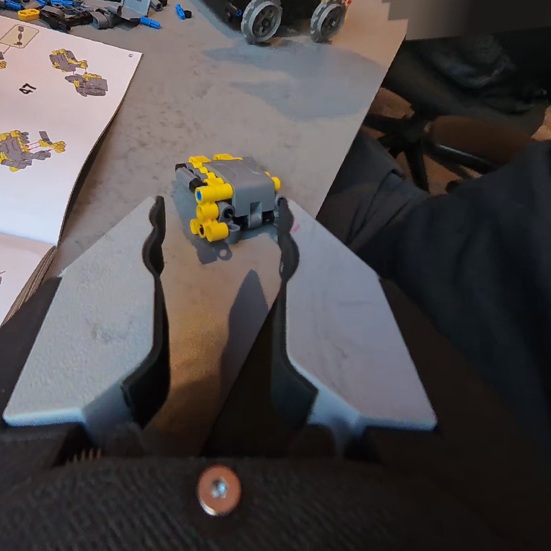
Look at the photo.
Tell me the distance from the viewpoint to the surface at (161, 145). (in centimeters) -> I'd say 19.9 centimeters.
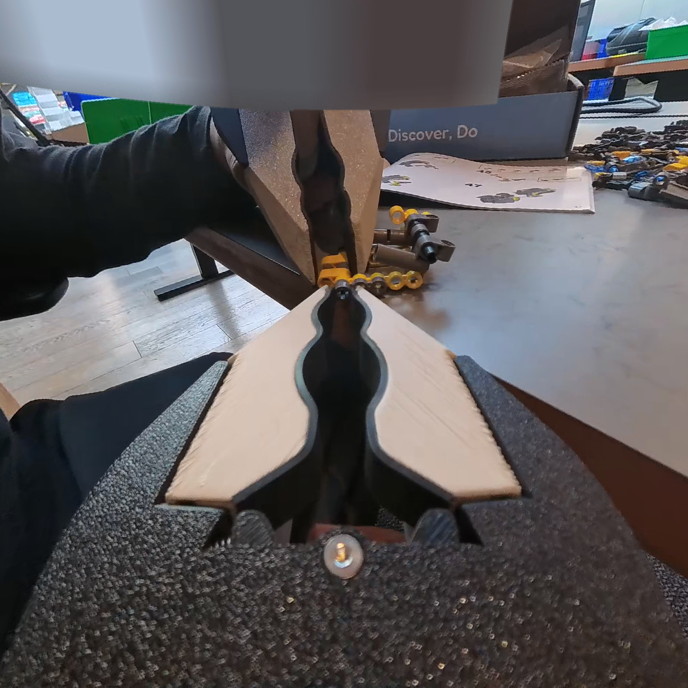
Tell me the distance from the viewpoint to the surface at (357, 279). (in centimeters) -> I'd say 15.9 centimeters.
